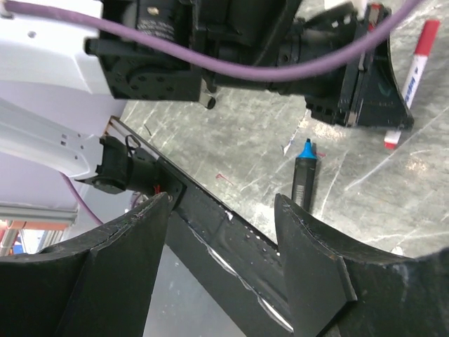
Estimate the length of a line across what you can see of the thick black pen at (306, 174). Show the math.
True span: about 2.5 cm
Opposite edges: (294, 173), (314, 176)
Span in the image = sqrt((314 - 294)^2 + (176 - 173)^2) = 20 px
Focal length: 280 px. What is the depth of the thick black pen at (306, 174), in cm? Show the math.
Distance from the camera = focal length * true span / span in the image = 280 * 2.5 / 20 = 35.0 cm
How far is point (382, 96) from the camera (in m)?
0.248
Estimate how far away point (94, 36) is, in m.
0.189
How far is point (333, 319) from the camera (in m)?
0.068
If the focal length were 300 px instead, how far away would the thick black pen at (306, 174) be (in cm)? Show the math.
Distance from the camera = focal length * true span / span in the image = 300 * 2.5 / 20 = 37.5 cm
